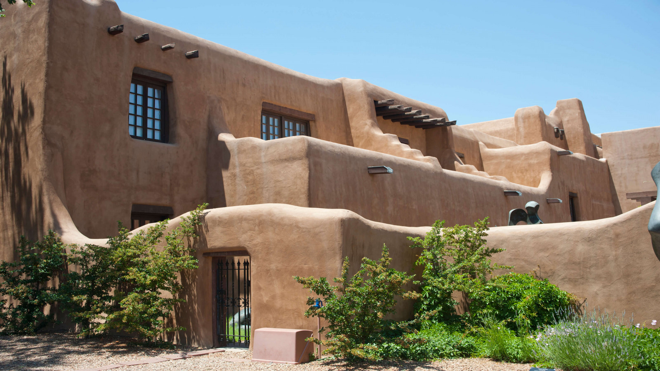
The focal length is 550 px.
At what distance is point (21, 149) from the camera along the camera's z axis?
12672mm

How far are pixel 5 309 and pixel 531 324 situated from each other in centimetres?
1039

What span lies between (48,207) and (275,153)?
5.03 meters

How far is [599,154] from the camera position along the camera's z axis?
30359 millimetres

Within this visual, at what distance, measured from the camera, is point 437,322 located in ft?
31.7

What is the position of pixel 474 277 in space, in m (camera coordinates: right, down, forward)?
(2.70, 1.71, 10.34)

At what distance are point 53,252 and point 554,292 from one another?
372 inches

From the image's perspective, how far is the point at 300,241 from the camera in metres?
8.97

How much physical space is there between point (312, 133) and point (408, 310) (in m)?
8.93

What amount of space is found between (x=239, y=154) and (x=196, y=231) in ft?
13.7

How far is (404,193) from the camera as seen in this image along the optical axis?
15.0 meters

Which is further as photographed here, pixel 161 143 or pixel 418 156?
pixel 418 156

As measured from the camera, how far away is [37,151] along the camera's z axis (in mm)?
12133

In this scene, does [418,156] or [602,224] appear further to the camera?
[418,156]

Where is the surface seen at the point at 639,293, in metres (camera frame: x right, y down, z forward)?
(5.05, 1.76, 9.04)

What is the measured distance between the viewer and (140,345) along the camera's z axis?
964 cm

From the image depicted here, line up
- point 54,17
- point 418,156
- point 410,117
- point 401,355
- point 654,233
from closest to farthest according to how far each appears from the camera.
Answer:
point 654,233
point 401,355
point 54,17
point 418,156
point 410,117

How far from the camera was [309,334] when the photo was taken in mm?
8602

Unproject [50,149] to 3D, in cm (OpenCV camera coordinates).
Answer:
(-611, -79, 1214)

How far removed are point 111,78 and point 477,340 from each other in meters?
10.2

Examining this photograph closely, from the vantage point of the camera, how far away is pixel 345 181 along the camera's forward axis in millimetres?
13375

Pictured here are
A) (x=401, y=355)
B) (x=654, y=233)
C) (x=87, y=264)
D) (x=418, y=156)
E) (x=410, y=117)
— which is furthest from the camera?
(x=410, y=117)

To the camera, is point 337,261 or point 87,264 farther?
point 87,264
